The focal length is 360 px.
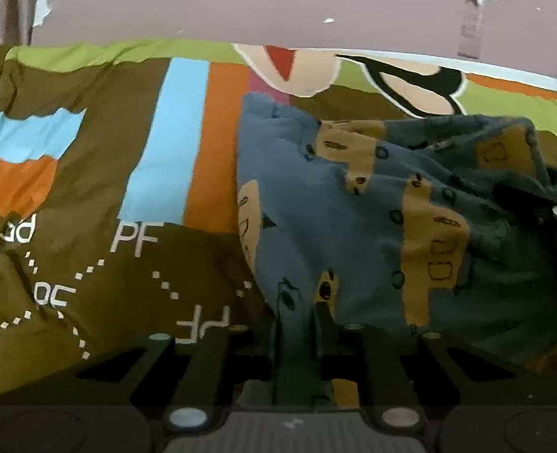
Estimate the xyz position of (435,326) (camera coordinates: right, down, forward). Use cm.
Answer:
(8.0, 5.2, 16.9)

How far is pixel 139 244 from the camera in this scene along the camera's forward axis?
219mm

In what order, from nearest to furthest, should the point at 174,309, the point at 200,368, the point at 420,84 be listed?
the point at 200,368, the point at 174,309, the point at 420,84

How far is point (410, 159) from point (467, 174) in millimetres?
37

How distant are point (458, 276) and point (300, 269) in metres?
0.09

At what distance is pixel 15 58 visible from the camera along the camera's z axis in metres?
0.29

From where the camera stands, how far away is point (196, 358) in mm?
84

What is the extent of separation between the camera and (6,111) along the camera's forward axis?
0.28m

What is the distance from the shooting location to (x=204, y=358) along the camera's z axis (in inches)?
3.29

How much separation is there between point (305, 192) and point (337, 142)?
4.9cm

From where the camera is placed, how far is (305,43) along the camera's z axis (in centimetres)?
43.4

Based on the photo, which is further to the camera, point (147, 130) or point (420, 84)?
point (420, 84)

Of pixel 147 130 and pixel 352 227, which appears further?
pixel 147 130

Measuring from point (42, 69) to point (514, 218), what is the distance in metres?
0.44

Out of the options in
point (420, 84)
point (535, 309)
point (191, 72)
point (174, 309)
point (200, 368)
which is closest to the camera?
point (200, 368)

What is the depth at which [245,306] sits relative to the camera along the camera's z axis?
0.20 m

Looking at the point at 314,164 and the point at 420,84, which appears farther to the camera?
the point at 420,84

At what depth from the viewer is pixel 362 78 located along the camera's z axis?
1.177 feet

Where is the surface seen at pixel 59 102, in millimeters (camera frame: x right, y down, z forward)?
(-217, -120, 294)

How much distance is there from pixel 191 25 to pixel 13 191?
29.1cm

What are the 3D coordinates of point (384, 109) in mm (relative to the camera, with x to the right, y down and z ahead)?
(105, -116, 336)

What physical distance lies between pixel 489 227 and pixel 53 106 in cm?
37.5

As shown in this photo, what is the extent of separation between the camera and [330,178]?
0.21 metres
